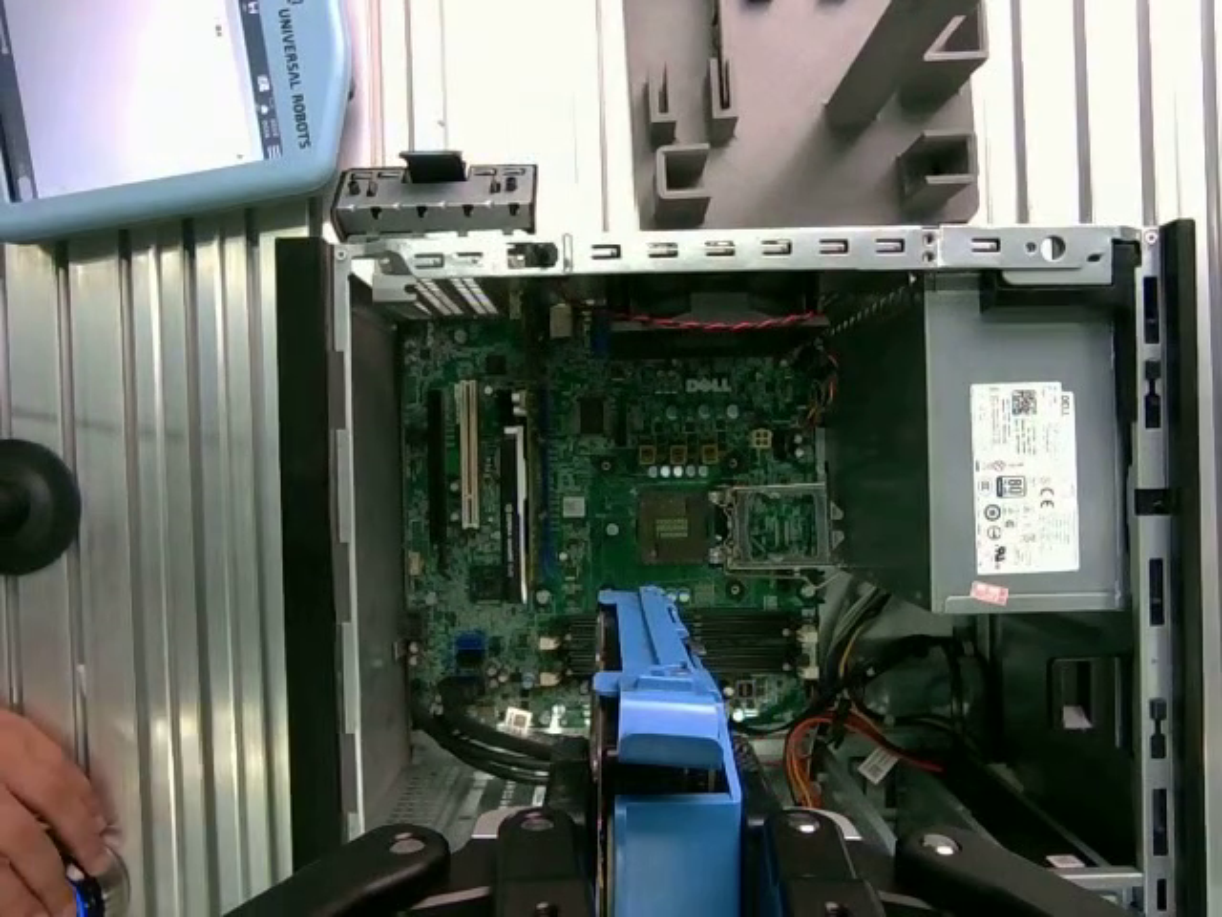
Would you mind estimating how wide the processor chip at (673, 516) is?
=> It's about 4.2 centimeters across.
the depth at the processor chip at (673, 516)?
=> The camera is 44.5 centimeters from the processor chip at (673, 516).
